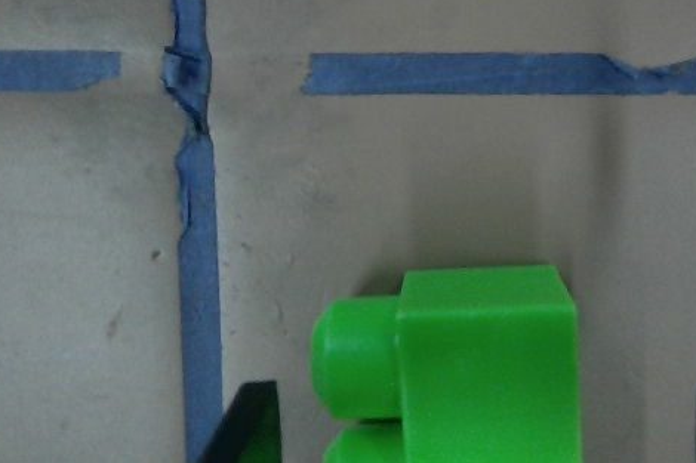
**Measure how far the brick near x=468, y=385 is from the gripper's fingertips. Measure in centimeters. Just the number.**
1.9

